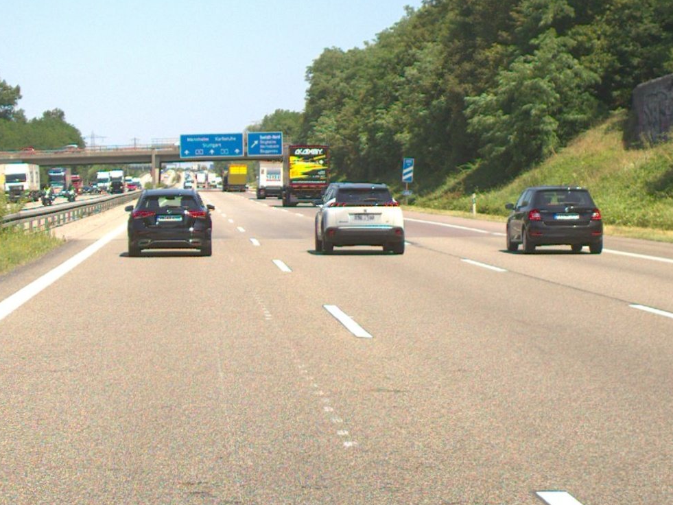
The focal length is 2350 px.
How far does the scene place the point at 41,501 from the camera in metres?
11.1

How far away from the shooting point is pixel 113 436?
14080 millimetres

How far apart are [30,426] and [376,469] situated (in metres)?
2.96

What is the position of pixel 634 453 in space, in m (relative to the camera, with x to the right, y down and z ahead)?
(1.68, 1.12, 13.42)

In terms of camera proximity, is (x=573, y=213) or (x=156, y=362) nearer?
(x=156, y=362)

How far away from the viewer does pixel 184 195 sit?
47.7m

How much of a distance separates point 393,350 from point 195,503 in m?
10.2

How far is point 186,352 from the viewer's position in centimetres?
2096

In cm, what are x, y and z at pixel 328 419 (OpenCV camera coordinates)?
(-6, 107, 1519)

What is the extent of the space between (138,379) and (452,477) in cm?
634

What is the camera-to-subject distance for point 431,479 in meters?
12.2

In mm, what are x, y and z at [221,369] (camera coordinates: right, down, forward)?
(-931, 943, 19094)

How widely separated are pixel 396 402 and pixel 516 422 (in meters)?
1.52

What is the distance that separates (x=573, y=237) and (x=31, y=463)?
3665cm

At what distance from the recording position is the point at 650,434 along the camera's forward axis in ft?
47.0

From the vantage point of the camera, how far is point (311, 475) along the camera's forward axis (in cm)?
1230

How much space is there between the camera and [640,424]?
14947 millimetres

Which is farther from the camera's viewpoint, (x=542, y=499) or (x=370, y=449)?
(x=370, y=449)

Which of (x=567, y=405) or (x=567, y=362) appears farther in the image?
(x=567, y=362)

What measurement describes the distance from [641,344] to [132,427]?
336 inches

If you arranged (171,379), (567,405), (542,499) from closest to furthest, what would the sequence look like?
(542,499)
(567,405)
(171,379)

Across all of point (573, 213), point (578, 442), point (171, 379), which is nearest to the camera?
point (578, 442)

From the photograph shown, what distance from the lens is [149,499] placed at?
1119 cm
